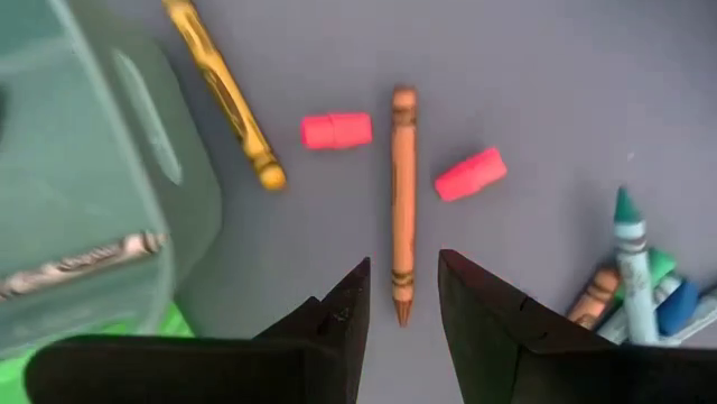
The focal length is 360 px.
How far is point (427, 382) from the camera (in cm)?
15.8
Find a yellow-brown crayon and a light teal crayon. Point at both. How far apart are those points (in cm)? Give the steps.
Yellow-brown crayon: pixel (404, 93), depth ~ 12.6 cm
Light teal crayon: pixel (631, 231), depth ~ 12.9 cm
Gap across the image ~ 9.5 cm
Depth gap = 12.9 - 12.6 = 0.3 cm
Total distance = sqrt(gap across the image**2 + depth gap**2) = sqrt(9.5**2 + 0.3**2) = 9.5 cm
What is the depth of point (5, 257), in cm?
14.0
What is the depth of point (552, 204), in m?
0.141
